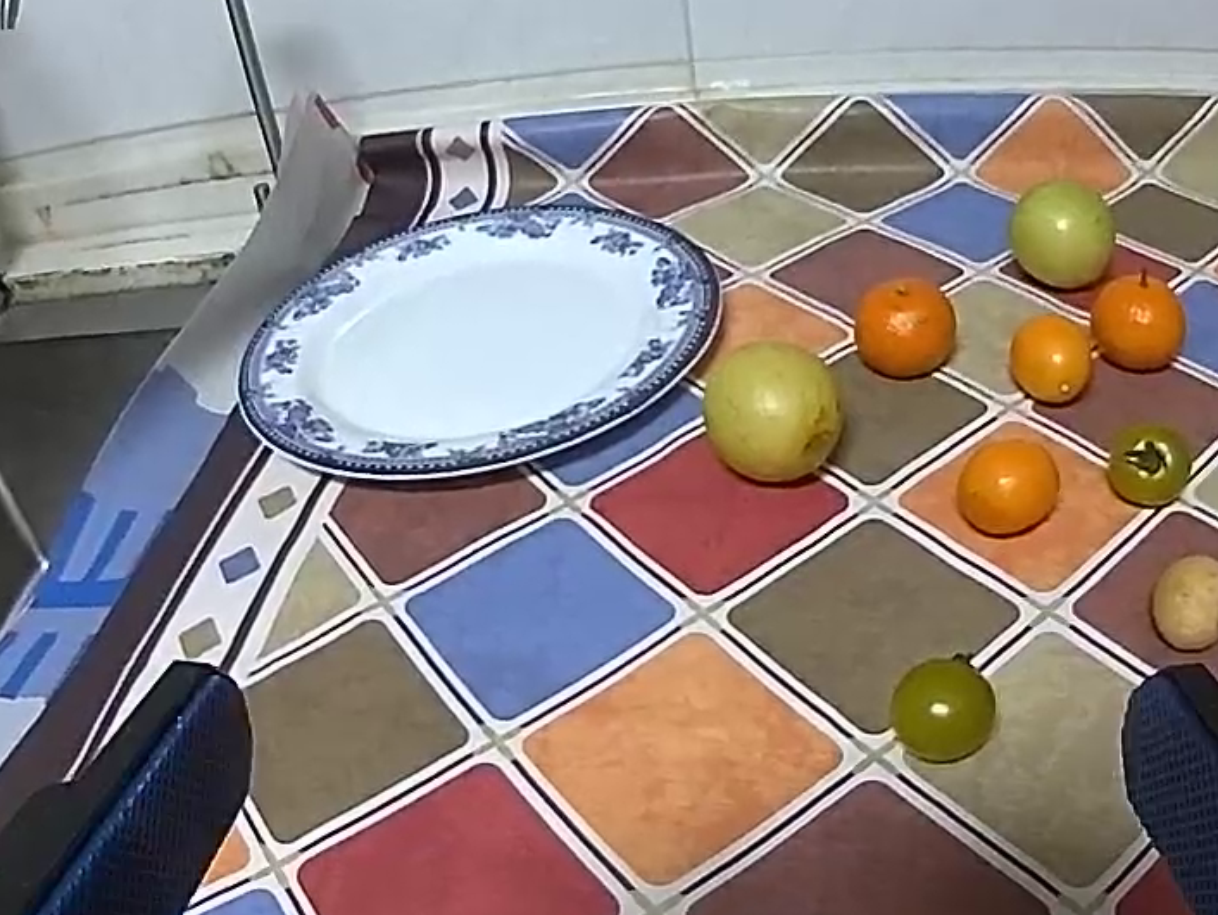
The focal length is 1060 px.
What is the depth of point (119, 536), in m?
0.408
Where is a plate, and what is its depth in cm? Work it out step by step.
Position in the image: (463, 346)
Edges: (240, 383), (718, 302)
Size in the image = √((718 - 240)² + (383 - 302)²) = 485 px
Physical size ≈ 21.9 cm
Distance from the camera = focal length · physical size / size in the image = 1060 · 21.9 / 485 = 47.9 cm
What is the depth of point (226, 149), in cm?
63.0
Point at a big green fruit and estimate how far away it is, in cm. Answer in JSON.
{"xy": [1058, 230], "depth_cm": 45.0}
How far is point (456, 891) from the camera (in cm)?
25.6
